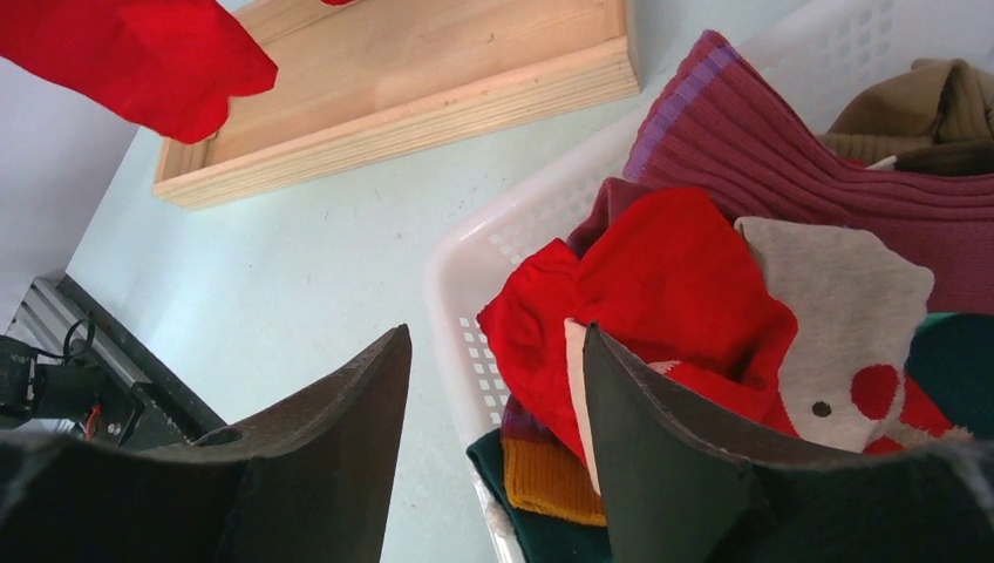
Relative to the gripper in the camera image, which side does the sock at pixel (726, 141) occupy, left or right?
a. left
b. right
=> b
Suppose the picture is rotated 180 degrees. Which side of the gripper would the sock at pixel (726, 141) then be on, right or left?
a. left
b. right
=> a
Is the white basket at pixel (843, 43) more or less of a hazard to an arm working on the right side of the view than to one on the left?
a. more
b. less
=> a
